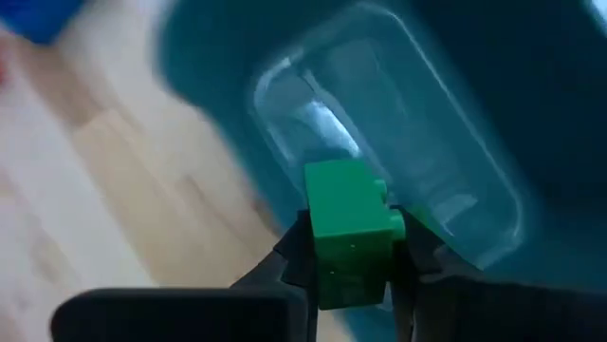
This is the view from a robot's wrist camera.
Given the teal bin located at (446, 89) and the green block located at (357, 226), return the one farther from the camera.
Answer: Probably the teal bin.
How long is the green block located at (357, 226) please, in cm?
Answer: That's around 4.5 cm.
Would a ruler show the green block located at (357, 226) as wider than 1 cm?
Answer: Yes
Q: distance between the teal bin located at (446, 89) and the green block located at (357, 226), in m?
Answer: Straight line: 0.141 m.
